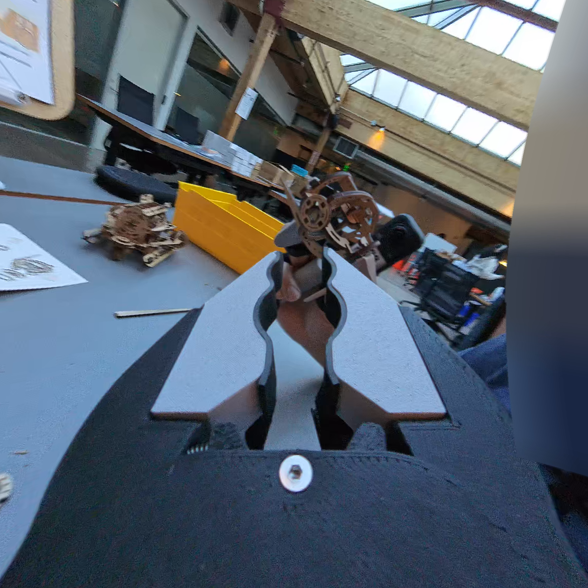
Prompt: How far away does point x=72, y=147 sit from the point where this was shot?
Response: Maybe 3.72m.

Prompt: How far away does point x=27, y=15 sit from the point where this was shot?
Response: Maybe 0.36m.

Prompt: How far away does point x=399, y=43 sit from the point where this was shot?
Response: Maybe 3.52m.

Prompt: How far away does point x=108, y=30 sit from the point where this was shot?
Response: Maybe 3.55m.

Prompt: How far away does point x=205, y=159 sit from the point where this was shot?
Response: Maybe 2.55m.

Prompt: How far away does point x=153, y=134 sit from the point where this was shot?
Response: Maybe 2.12m.

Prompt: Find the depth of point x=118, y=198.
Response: Maybe 0.62m.

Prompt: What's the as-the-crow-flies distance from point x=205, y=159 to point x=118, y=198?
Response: I'd say 2.22m.

